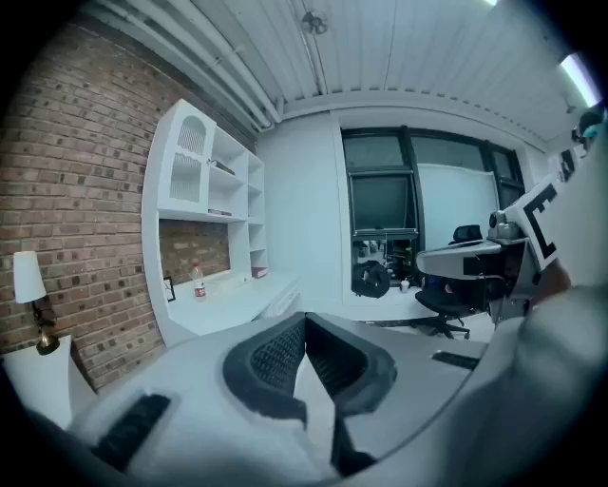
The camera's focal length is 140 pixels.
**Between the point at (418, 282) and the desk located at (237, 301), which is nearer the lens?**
desk located at (237, 301)

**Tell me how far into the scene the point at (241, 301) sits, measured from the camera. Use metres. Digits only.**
0.739

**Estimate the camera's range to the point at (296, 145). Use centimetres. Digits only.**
158.0

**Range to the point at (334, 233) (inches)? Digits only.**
60.7

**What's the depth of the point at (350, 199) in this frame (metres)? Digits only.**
1.615

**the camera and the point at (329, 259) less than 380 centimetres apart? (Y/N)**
Y.

